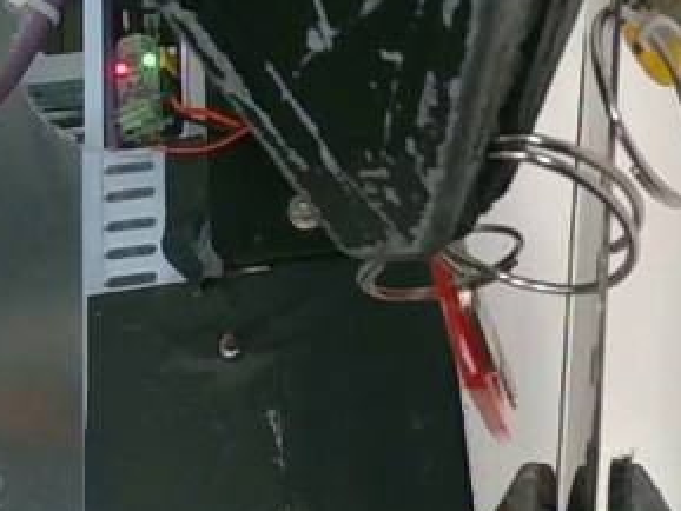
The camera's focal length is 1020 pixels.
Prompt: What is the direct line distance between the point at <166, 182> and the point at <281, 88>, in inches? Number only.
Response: 12.8

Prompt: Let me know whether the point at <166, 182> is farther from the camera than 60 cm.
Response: no

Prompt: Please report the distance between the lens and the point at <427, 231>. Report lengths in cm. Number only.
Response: 8.7

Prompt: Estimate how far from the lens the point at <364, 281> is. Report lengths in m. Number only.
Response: 0.373

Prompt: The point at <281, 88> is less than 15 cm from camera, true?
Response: yes

